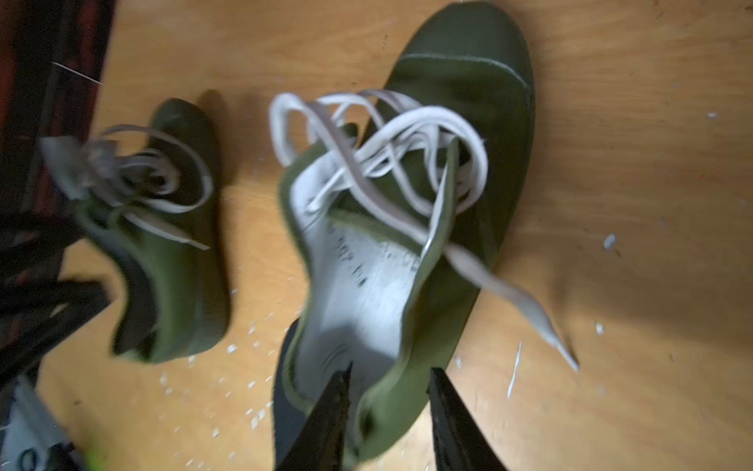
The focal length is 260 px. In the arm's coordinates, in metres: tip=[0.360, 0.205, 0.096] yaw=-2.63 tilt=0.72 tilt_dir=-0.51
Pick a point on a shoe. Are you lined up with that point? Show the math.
Shoe: pixel (145, 195)
Going straight down, the gripper lands at: (437, 333)
Gap right in the image ≈ -0.229 m
Gap up in the image ≈ 0.095 m
Image right, in the arm's axes = (cos(yaw), sin(yaw)) = (cos(-2.63), sin(-2.63)) = (-0.872, -0.490)
Image up, in the arm's axes = (-sin(yaw), cos(yaw)) = (0.490, -0.872)
Move = gap right × image right + gap up × image up = -0.229 × (-0.872, -0.490) + 0.095 × (0.490, -0.872) = (0.246, 0.029) m
Target = tip + move = (0.360, 0.205) + (0.246, 0.029) = (0.606, 0.234) m
Length of the move = √(0.246² + 0.029²) = 0.248 m
Lined up (within 0.02 m)? 0.248 ≥ 0.02, so no
